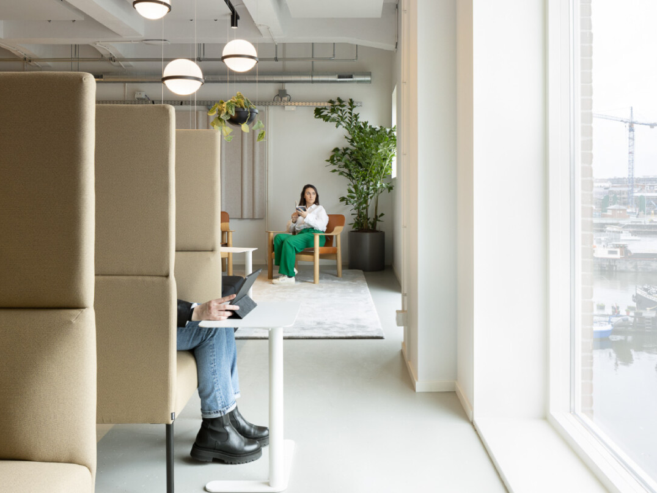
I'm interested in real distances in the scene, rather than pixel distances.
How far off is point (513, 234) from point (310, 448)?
4.12ft

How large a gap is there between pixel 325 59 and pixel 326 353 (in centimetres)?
580

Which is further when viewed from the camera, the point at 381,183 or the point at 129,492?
the point at 381,183

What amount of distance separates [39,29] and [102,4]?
1.79 meters

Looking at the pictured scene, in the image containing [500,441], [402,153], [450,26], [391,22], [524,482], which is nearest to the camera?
[524,482]

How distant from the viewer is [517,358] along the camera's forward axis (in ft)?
7.92

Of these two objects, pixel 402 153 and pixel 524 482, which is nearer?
pixel 524 482

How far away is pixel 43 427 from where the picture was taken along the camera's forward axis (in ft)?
3.81

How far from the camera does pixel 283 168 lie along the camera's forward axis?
8872 mm

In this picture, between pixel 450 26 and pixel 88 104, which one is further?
pixel 450 26

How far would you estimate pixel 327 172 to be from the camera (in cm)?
876

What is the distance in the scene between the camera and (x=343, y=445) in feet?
7.51

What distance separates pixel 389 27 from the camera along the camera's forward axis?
6908mm

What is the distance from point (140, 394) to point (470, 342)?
146 cm

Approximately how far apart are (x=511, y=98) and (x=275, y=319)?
1448 mm

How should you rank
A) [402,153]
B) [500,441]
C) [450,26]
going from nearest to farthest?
[500,441] → [450,26] → [402,153]

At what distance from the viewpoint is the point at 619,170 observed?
5.99 ft

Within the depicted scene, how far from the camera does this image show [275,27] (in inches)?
259

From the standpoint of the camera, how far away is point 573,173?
89.7 inches

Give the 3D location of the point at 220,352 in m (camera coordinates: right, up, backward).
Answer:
(-0.41, -0.40, -2.11)

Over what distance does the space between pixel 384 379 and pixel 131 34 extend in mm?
5768

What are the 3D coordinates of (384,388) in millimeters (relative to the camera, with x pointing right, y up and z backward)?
(306, -771, -2986)

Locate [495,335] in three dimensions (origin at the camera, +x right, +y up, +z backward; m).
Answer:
(0.74, -0.39, -2.42)
